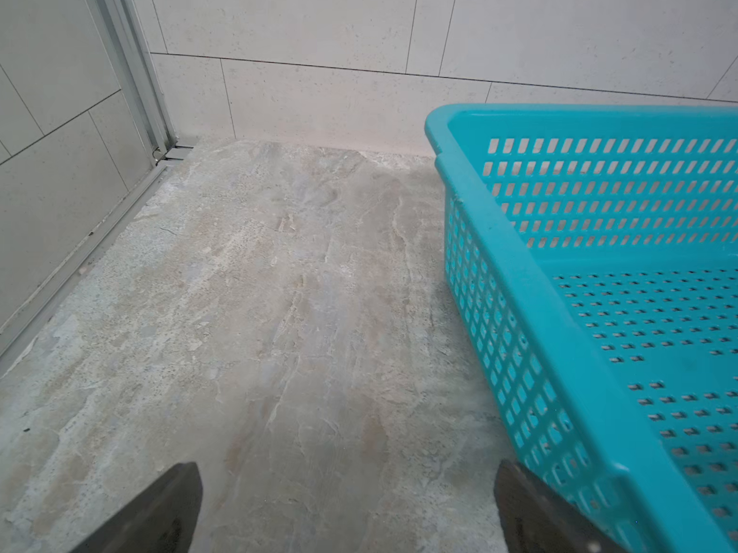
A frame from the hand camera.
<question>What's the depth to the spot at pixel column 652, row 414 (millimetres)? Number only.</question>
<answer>189</answer>
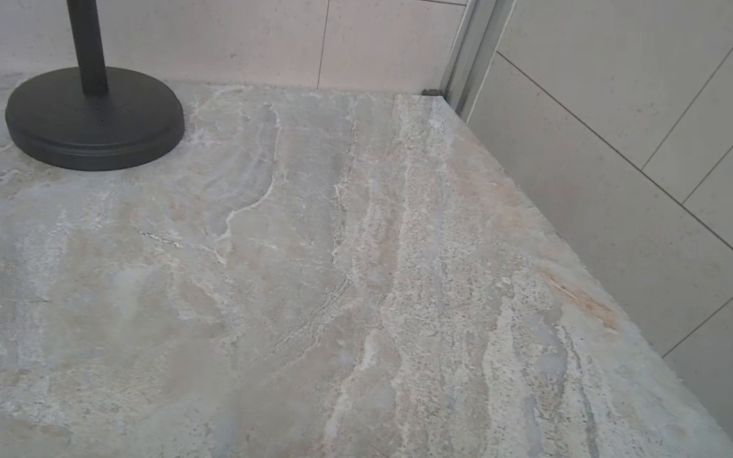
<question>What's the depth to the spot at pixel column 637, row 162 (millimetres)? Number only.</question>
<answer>334</answer>
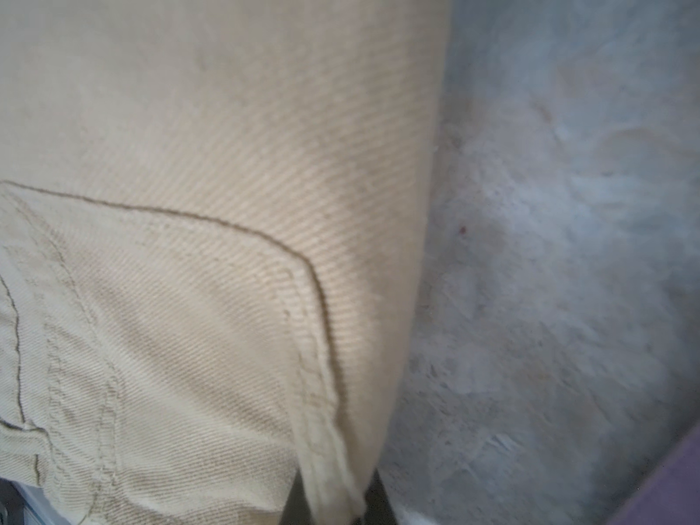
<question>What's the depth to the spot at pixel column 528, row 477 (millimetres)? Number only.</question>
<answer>83</answer>
